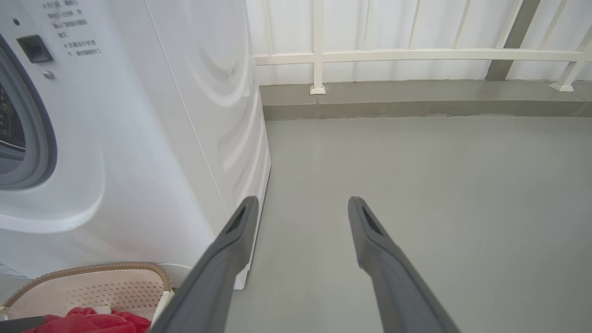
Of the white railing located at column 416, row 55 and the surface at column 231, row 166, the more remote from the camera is the white railing located at column 416, row 55.
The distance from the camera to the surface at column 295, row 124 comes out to 42 inches.
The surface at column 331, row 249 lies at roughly 22 inches from the camera.
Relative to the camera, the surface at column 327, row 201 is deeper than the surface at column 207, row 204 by 14 inches.
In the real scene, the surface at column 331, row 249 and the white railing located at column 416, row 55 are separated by 38 inches, point to point.
